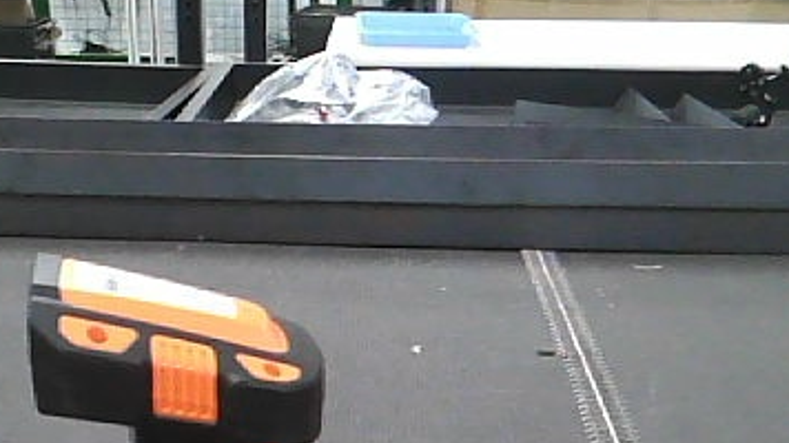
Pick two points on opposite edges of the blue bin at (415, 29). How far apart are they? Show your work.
Actual span ≈ 24.1 cm
Edges: (359, 27), (474, 32)
Span in pixels = √((474 − 359)² + (32 − 27)²) = 115 px
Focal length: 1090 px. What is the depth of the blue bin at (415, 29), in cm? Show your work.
Depth = focal length × actual span ÷ span in pixels = 1090 × 24.1 ÷ 115 = 228.4 cm
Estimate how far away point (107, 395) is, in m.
0.345
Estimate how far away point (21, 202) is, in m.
0.953
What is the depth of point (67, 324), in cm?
34.3
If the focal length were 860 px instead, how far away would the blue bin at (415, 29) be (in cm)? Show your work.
Depth = focal length × actual span ÷ span in pixels = 860 × 24.1 ÷ 115 = 180.2 cm
